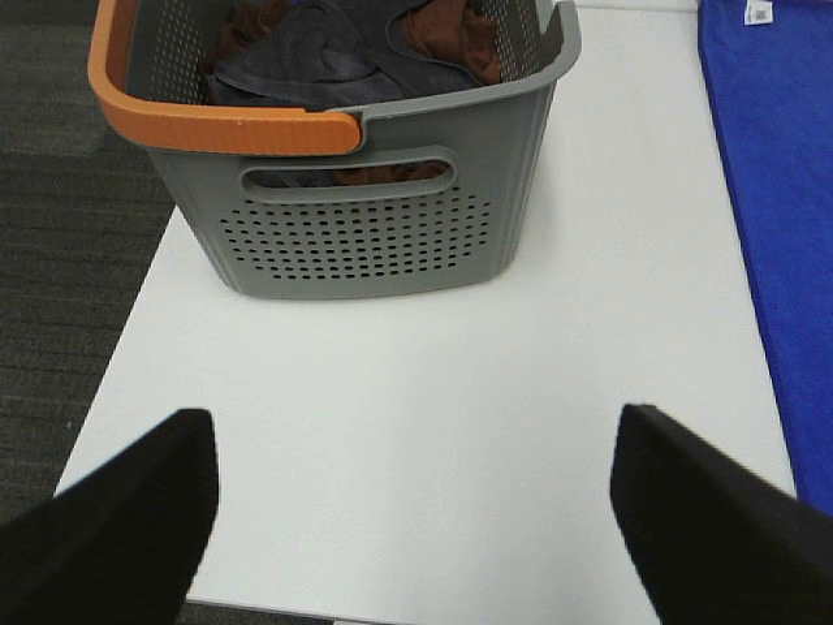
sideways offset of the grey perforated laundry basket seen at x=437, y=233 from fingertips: Right by 20 mm.
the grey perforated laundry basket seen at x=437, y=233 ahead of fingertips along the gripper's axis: 300 mm.
